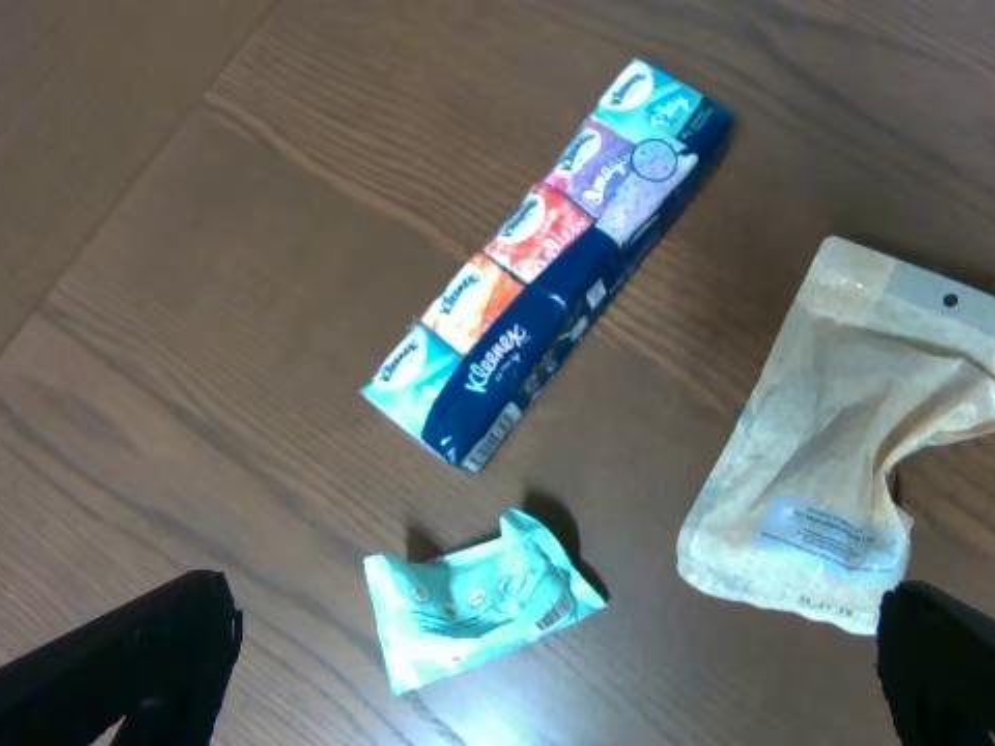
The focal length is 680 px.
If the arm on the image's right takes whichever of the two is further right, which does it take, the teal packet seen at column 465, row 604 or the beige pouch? The beige pouch
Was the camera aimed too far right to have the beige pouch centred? No
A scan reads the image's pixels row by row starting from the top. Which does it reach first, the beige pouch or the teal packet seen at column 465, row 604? The beige pouch
